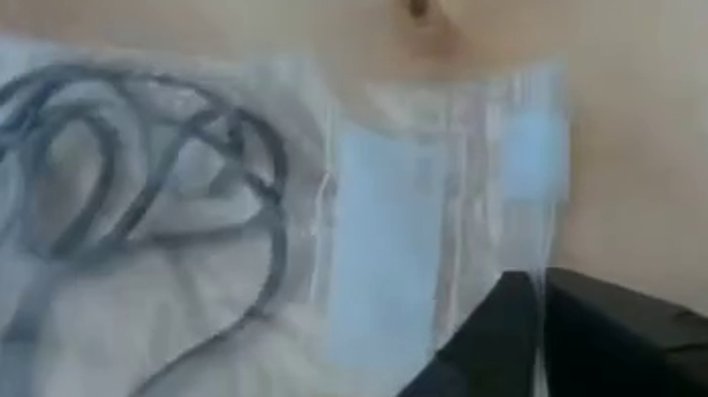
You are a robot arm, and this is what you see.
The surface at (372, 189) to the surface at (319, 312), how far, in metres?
About 0.026m.
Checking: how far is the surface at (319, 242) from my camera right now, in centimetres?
About 13.2cm.
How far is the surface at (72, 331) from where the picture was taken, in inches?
About 6.1in.
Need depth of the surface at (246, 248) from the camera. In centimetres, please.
About 14.0cm.
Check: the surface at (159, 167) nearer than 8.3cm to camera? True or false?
False.
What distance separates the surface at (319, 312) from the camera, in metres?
About 0.129m.
